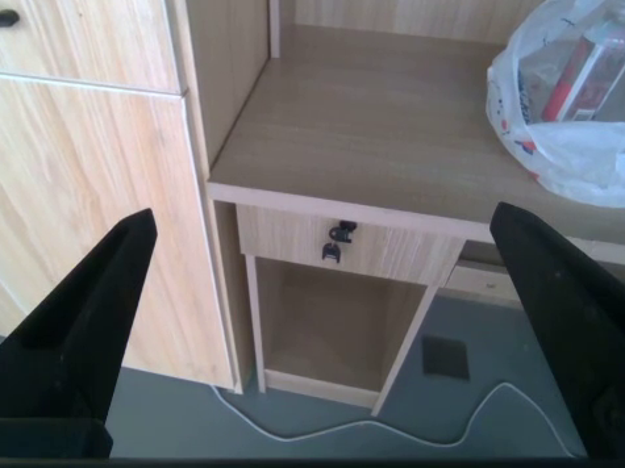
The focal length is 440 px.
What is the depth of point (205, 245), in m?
0.574
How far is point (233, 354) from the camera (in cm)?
82.4
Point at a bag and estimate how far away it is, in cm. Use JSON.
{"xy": [607, 163], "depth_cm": 45.1}
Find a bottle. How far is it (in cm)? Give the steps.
Location: (611, 41)
Edges: (578, 43), (624, 72)
Apparent span = sqrt((624 - 578)^2 + (72 - 43)^2) = 54 px
True span: about 5.7 cm
Depth = focal length * true span / apparent span = 440 * 5.7 / 54 = 46.4 cm
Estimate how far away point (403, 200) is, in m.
0.513
